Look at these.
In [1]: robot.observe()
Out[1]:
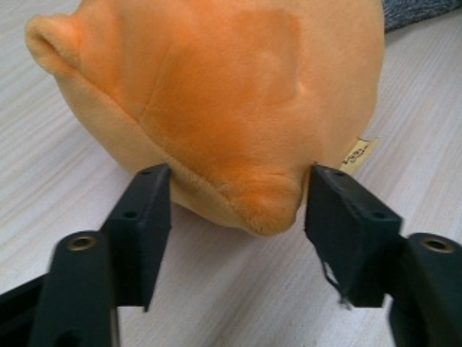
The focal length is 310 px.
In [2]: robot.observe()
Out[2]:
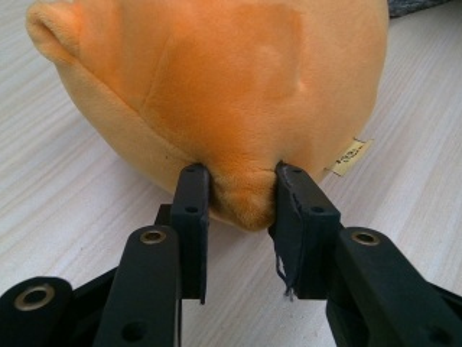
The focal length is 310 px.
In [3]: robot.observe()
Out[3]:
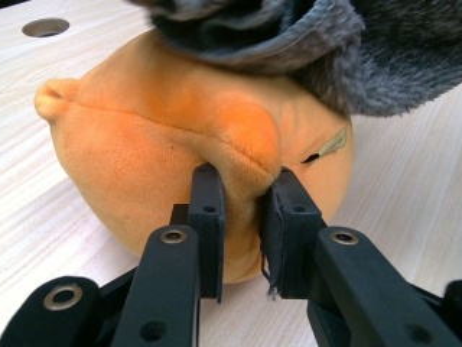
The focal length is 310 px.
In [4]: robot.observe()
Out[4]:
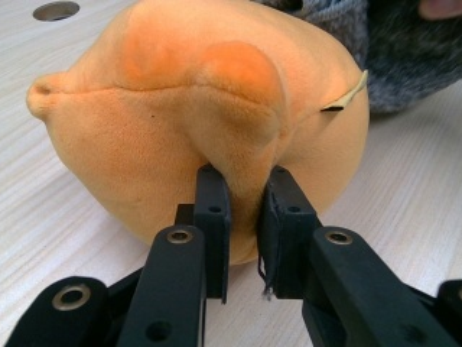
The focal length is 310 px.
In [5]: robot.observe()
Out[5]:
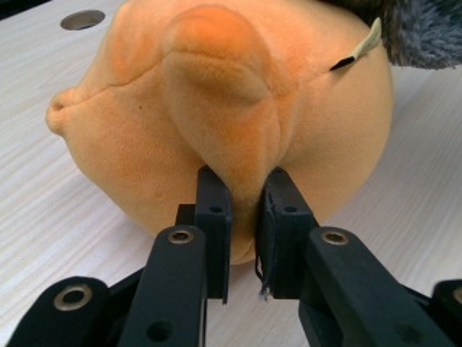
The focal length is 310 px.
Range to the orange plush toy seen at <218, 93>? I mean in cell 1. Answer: 4.2in
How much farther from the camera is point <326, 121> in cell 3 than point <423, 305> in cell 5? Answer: 2.7in
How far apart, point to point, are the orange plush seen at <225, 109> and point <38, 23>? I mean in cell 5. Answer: 14.4in
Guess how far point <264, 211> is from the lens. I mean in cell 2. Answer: 3.7in
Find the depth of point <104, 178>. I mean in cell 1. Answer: 6.7in
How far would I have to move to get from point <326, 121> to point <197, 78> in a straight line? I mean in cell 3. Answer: 2.2in
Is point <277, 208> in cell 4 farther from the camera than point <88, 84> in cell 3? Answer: no
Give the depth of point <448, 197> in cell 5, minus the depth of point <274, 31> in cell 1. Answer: 2.8in
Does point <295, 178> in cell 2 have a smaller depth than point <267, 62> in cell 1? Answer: yes
